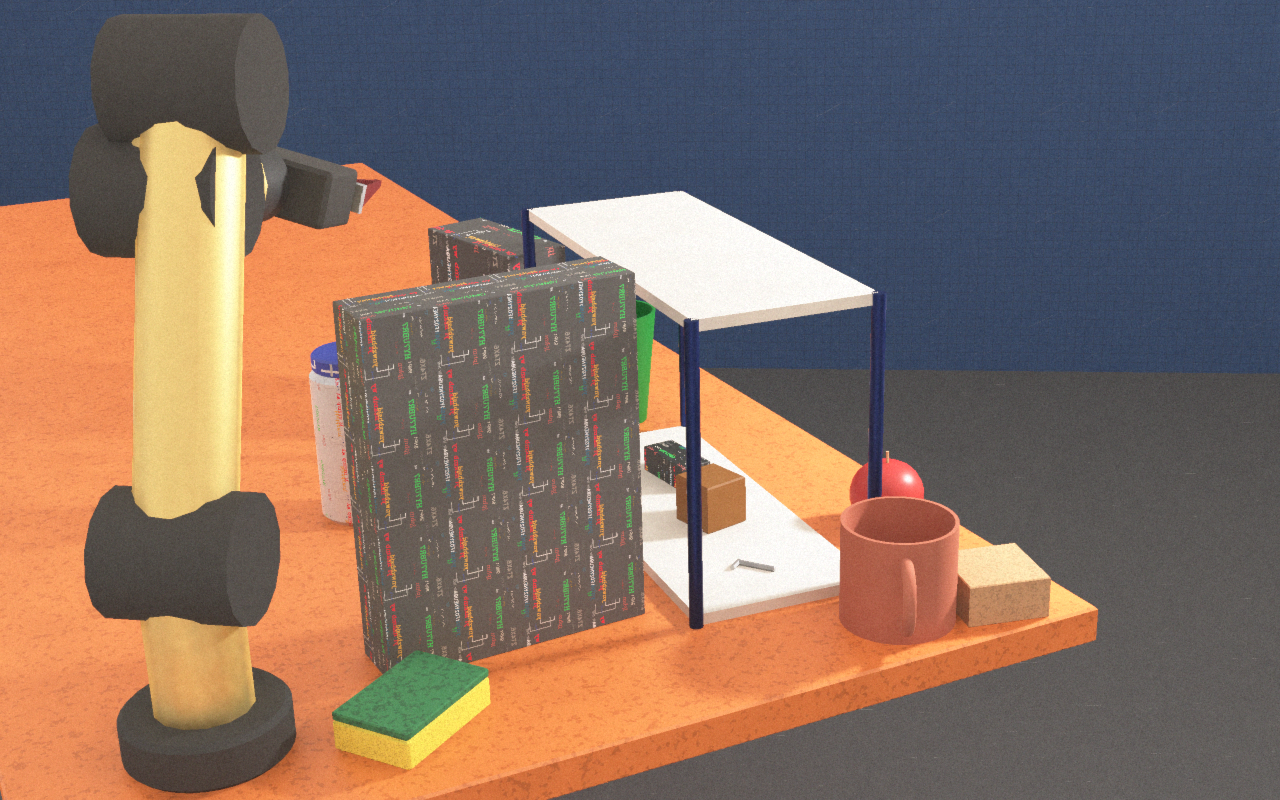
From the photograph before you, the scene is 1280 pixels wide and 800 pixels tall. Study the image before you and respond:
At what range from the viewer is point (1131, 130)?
14.252ft

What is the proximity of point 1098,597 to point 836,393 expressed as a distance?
126.5 cm

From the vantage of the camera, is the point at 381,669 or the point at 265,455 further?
the point at 265,455

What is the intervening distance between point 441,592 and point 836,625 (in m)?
0.30

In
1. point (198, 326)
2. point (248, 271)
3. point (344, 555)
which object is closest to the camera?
point (198, 326)

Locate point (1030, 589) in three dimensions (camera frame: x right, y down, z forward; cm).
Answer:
(29.5, 14.3, 128.1)

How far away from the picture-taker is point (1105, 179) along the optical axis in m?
4.39

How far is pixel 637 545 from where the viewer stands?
129.2 centimetres

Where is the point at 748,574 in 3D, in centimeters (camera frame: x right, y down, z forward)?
(8.7, 14.0, 135.5)

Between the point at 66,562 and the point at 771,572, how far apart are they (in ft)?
1.95

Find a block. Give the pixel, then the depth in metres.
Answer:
[716, 498], 1.422 metres

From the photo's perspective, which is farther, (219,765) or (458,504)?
(458,504)

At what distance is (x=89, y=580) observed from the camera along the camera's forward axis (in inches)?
41.94

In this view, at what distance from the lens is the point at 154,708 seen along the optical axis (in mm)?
1116

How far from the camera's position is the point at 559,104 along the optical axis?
4481 mm

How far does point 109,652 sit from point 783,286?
22.83 inches

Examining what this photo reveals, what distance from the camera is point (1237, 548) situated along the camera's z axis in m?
3.53

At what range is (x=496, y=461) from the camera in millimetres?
1211
